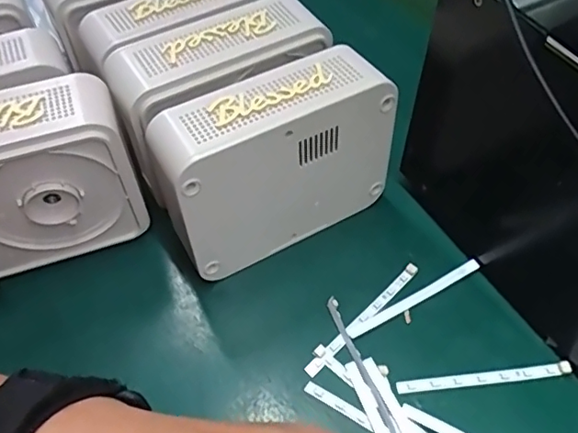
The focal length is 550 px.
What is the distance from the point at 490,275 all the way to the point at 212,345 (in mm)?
162

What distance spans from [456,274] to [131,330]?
7.56 inches

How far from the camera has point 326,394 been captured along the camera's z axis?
27.6 cm

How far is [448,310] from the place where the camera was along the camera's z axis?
302mm

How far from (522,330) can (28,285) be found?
284mm

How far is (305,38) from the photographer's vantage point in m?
0.30

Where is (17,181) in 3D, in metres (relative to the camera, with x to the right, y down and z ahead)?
(-0.134, -0.017, 0.269)

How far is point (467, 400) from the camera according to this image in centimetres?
27.4

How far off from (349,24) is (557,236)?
27.5 centimetres

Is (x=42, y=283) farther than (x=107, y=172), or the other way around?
(x=42, y=283)

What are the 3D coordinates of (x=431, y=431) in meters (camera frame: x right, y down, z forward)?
(0.068, 0.103, 0.263)

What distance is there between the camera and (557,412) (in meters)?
0.27

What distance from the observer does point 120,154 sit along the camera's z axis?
0.28 meters

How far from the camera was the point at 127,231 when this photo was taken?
0.33m

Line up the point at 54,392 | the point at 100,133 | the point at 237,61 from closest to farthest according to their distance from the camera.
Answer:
the point at 54,392, the point at 100,133, the point at 237,61

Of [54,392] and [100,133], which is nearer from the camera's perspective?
[54,392]

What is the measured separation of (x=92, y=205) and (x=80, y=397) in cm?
13.6

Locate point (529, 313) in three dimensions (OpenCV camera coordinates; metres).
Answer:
(0.133, 0.054, 0.302)

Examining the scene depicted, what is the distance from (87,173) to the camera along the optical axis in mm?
284

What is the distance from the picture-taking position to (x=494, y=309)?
30.2 centimetres

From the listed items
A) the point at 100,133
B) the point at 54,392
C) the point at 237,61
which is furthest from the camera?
the point at 237,61

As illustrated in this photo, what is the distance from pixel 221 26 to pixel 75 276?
0.17 metres
